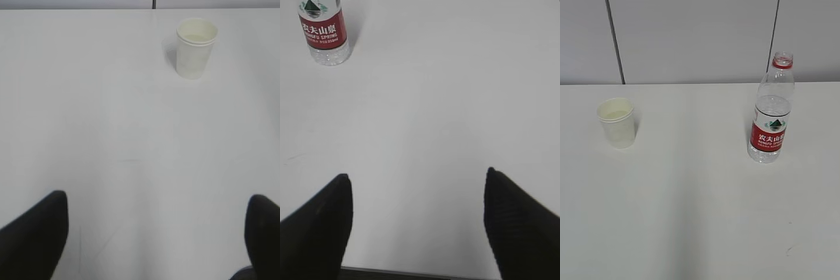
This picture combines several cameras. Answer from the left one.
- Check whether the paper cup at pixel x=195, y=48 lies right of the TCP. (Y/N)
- Y
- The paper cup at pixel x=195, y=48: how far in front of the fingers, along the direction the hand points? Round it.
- About 15 in.
